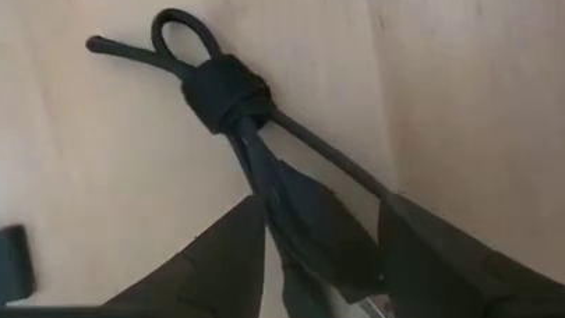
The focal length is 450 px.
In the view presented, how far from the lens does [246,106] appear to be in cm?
11.4

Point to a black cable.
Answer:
(225, 94)

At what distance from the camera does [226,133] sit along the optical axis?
11.8cm

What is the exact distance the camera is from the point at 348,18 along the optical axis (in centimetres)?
11.7

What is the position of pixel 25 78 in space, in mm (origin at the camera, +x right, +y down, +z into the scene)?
(-89, -28, 155)

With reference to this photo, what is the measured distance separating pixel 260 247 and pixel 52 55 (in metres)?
0.109

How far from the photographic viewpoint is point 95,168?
5.93 inches

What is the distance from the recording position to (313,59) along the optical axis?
122 millimetres

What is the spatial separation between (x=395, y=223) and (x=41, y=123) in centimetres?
12.6

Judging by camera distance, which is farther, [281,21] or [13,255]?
[13,255]

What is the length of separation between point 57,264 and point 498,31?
0.158 meters

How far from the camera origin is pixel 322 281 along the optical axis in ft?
0.402

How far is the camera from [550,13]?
0.335 feet

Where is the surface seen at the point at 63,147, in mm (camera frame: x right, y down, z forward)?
(-75, -4, 154)

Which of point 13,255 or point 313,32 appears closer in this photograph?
point 313,32

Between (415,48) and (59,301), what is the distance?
14.7cm

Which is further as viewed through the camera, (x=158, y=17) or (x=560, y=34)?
(x=158, y=17)

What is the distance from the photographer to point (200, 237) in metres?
0.079
